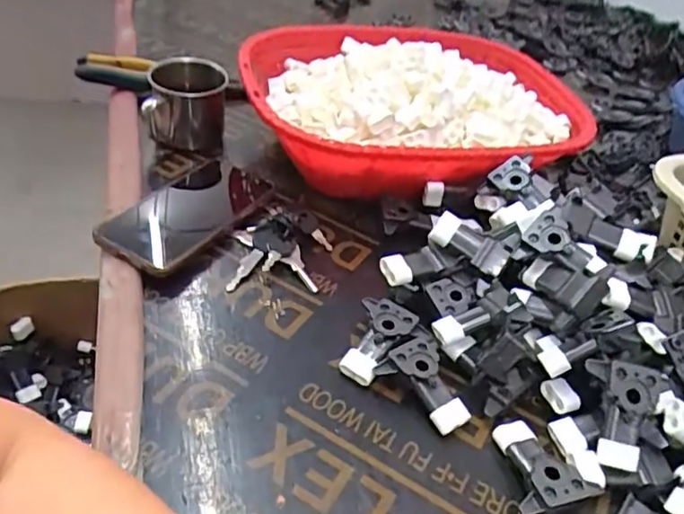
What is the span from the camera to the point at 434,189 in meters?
0.577

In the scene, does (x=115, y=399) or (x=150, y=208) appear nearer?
(x=115, y=399)

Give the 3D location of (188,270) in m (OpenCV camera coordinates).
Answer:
(-0.126, 0.011, 0.502)

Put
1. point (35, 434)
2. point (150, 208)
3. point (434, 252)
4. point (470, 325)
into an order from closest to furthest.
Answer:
point (35, 434)
point (470, 325)
point (434, 252)
point (150, 208)

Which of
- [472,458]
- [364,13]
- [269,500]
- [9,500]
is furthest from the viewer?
[364,13]

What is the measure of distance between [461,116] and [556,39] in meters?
0.534

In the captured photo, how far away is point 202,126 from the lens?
0.634 m

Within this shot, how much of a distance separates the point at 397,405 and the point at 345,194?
236mm

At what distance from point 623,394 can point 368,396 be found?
169mm

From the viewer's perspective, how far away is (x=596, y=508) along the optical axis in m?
0.396

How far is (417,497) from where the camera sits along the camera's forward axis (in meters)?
0.383

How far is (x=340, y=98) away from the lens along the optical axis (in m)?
0.609

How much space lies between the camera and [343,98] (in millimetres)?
611

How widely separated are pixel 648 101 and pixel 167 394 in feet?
2.564

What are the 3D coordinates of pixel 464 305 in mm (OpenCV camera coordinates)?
(95, 37, 479)

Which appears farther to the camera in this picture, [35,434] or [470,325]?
[470,325]

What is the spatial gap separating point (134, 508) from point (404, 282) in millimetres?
260

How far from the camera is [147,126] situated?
2.073 feet

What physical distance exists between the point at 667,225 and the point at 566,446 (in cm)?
23.5

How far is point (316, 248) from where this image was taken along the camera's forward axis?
538mm

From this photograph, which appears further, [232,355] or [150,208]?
[150,208]

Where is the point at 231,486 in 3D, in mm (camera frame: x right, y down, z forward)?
(-67, 138, 370)

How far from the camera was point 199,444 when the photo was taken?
15.14 inches
